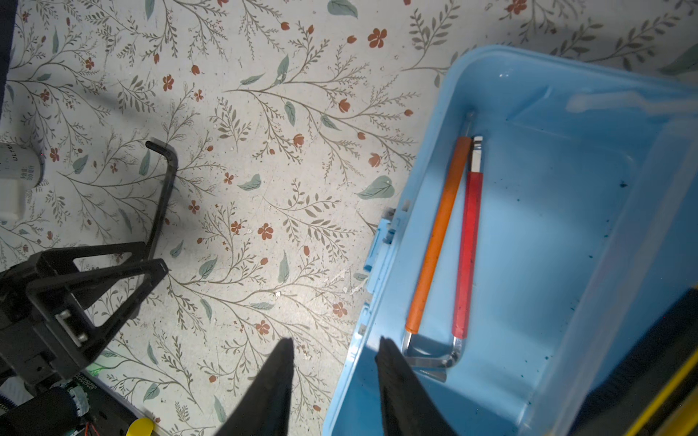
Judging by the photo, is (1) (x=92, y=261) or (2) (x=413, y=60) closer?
(2) (x=413, y=60)

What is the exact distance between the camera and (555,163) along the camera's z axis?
0.610 ft

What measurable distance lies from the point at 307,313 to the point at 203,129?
21.6 centimetres

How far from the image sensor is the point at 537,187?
0.622 ft

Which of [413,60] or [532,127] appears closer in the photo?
[532,127]

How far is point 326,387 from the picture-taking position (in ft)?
0.801

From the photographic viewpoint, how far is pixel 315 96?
0.235 m

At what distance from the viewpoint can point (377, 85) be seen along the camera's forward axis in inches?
8.63

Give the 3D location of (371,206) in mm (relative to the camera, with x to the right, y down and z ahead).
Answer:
(32, -5, 225)

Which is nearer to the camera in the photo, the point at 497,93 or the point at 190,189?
the point at 497,93

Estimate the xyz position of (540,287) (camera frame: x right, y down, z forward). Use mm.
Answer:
(160, 55, 192)

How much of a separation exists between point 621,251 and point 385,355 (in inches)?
8.26

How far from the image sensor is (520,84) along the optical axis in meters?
0.143

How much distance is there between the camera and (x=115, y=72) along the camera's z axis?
0.975 ft

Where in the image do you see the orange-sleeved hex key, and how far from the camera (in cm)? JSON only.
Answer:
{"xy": [437, 233], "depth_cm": 20.1}

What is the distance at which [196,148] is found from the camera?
0.892 ft

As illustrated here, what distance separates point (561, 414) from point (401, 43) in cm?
25.5

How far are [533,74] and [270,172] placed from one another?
0.213 metres
